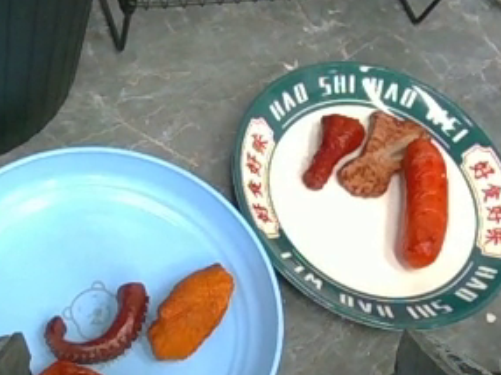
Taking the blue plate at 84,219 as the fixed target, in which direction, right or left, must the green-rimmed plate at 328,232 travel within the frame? Left
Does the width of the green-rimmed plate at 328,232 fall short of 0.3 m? Yes
